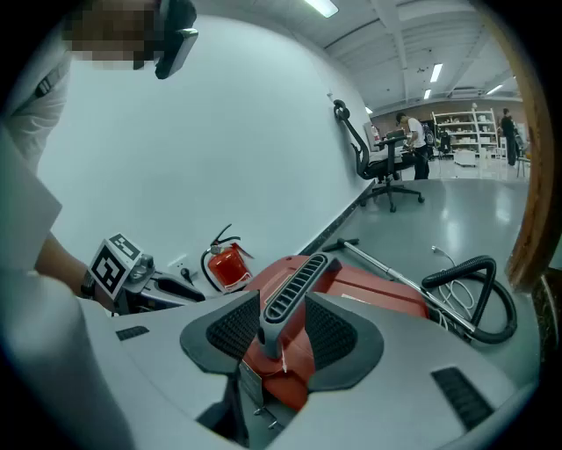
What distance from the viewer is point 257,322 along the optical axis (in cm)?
9.5

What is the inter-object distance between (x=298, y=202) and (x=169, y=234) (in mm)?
685

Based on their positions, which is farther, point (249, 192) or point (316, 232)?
point (316, 232)

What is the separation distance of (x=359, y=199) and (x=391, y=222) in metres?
0.565

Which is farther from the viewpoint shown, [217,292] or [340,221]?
[340,221]

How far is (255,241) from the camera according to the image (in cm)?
64.6

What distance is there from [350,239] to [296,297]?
858 mm

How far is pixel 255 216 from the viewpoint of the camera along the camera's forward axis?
25.09 inches

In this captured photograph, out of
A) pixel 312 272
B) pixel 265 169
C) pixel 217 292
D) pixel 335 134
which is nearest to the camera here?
pixel 312 272

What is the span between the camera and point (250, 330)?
0.282 feet

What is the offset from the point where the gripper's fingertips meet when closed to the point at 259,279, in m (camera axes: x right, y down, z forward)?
(-0.037, 0.044, 0.113)

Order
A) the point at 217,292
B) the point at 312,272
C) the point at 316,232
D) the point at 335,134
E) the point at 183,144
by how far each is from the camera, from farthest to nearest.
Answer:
1. the point at 335,134
2. the point at 316,232
3. the point at 217,292
4. the point at 183,144
5. the point at 312,272

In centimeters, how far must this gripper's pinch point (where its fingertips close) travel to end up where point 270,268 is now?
13.6

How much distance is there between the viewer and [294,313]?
117 mm

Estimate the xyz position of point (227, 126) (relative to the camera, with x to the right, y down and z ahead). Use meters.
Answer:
(-0.269, -0.465, 0.515)

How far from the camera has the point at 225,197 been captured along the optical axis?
54.2 cm

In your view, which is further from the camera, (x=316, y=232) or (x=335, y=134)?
(x=335, y=134)

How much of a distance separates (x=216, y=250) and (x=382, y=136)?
725.3 centimetres

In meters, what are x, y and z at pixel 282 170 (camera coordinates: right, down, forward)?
(-0.014, -0.306, 0.730)

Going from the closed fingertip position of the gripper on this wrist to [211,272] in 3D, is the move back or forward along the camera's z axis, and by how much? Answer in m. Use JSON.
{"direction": "forward", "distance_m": 0.365}

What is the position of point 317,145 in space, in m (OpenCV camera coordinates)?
(0.254, -0.613, 0.927)

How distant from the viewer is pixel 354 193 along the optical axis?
4.459 feet

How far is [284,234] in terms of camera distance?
2.501 feet

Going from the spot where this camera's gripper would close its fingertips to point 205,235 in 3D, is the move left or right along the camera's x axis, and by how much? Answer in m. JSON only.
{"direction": "left", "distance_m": 0.315}

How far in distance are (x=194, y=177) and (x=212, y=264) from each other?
0.351 m

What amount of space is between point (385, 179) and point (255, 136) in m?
1.346

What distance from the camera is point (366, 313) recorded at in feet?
0.210
